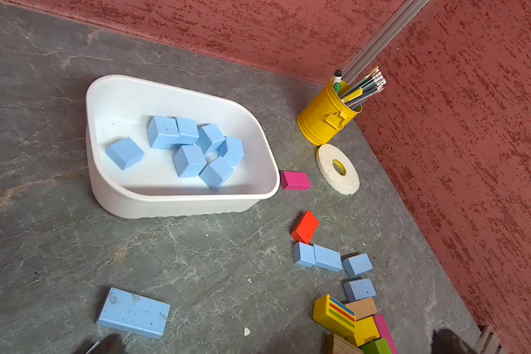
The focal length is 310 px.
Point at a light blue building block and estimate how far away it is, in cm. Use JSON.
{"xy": [137, 314], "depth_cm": 29.7}
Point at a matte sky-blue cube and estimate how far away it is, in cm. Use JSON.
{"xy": [189, 159], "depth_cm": 41.2}
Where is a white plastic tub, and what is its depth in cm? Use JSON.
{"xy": [158, 184], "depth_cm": 39.9}
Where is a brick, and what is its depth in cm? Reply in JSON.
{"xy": [342, 352], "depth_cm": 42.4}
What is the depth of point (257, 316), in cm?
39.0
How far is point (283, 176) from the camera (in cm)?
55.7
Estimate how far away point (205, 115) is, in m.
0.475
